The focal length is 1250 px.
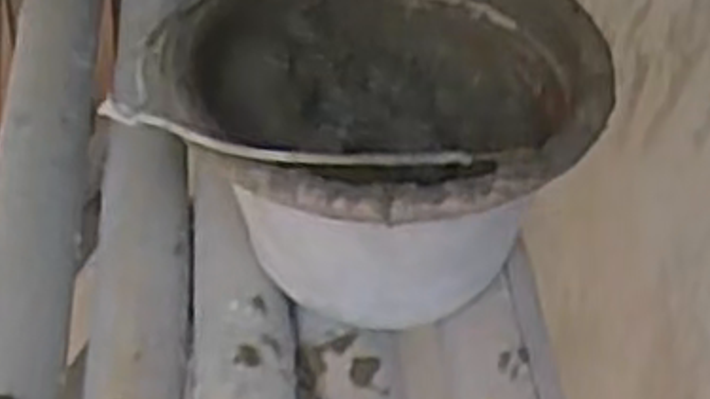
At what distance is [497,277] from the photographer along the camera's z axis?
2.652 ft

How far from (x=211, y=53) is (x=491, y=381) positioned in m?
0.258

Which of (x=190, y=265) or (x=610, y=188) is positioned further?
(x=610, y=188)

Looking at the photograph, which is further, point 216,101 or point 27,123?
point 27,123

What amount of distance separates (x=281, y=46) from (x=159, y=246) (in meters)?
0.164

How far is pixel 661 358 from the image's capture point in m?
1.218

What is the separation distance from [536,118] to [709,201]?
1.274 ft

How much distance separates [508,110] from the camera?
2.667 ft

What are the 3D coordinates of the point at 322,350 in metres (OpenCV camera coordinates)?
(-0.020, 0.096, 0.790)

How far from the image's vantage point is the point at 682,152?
118.4 centimetres

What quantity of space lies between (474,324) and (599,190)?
70.0 cm

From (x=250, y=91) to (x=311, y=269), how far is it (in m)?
0.113

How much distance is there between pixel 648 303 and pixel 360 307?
0.588 metres

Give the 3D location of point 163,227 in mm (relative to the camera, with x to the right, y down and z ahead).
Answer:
(-130, 20, 859)

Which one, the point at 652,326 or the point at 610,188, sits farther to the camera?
the point at 610,188

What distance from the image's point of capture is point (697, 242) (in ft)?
3.711

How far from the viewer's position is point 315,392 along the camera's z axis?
766mm

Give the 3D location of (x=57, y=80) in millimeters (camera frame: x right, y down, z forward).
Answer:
(-229, -92, 982)

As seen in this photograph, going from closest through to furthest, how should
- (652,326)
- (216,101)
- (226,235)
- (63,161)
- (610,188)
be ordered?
(216,101) < (226,235) < (63,161) < (652,326) < (610,188)

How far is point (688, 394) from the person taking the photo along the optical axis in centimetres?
115.0

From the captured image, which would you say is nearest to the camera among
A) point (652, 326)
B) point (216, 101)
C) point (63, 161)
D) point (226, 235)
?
point (216, 101)

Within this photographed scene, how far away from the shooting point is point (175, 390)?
763mm

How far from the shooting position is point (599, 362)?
1.396 metres
